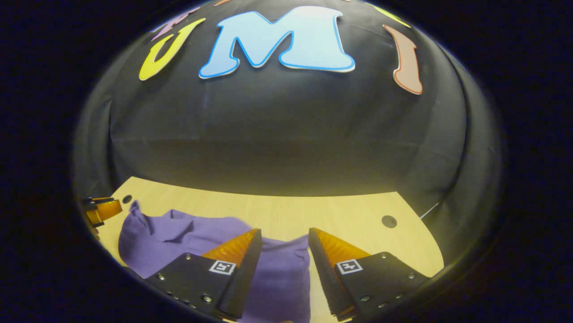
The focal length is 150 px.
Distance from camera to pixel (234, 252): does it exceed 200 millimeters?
Nope

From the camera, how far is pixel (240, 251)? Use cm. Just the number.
9.3

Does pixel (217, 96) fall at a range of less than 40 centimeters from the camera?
Yep

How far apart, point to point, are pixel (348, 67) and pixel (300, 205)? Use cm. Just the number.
38.7

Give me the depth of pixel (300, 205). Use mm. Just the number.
360

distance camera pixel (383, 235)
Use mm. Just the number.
251

